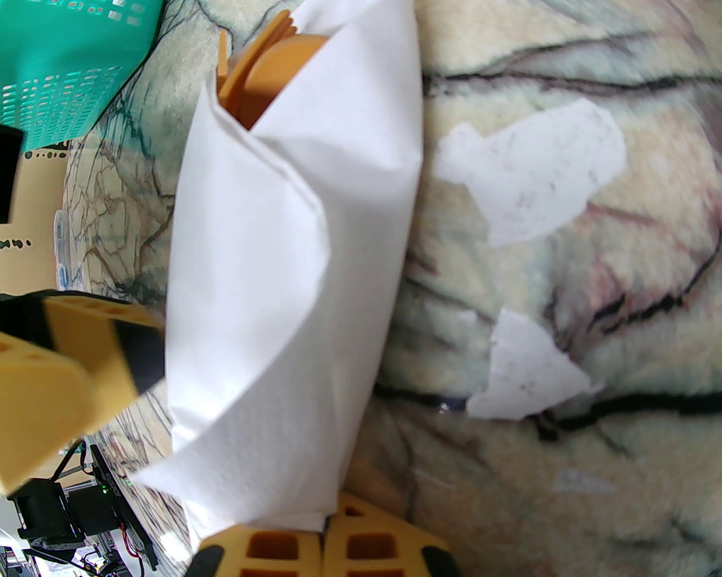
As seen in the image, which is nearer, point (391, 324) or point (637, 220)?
point (637, 220)

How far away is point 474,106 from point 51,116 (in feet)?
0.922

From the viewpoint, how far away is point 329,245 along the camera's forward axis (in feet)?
0.213

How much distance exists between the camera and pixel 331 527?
0.068 metres

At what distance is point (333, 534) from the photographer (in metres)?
0.065

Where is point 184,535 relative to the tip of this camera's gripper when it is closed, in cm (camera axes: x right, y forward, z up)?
(-9.6, 10.8, -11.3)

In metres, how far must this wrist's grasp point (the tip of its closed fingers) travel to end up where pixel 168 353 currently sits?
0.057

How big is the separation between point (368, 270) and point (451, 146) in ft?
0.092

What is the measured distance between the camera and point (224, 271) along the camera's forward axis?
0.257 ft

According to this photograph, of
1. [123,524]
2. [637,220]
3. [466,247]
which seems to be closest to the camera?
[637,220]

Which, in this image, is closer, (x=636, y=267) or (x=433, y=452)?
(x=636, y=267)

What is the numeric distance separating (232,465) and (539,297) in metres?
0.063

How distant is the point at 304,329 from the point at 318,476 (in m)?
0.031

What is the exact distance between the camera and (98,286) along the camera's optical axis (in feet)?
0.849

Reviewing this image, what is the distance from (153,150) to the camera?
161mm

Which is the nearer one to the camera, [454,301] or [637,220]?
[637,220]

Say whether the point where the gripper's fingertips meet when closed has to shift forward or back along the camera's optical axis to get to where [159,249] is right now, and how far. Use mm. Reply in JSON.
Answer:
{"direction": "forward", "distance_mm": 68}

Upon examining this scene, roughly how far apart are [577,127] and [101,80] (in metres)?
0.246

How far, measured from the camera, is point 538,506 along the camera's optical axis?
0.054m

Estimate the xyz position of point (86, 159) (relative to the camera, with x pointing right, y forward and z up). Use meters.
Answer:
(-0.236, 0.300, 0.132)

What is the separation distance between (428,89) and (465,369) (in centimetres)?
5.4

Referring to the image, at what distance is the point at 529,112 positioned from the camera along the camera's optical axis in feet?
0.170

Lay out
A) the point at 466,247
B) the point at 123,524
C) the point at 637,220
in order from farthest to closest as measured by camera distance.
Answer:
the point at 123,524 → the point at 466,247 → the point at 637,220

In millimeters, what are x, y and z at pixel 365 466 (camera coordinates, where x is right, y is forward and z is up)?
(10, 85, -42)

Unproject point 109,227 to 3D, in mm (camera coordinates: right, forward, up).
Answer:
(-147, 224, 44)

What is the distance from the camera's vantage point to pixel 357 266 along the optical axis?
2.63 inches

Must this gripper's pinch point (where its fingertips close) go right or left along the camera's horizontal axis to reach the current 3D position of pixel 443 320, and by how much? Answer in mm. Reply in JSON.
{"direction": "right", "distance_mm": 20}
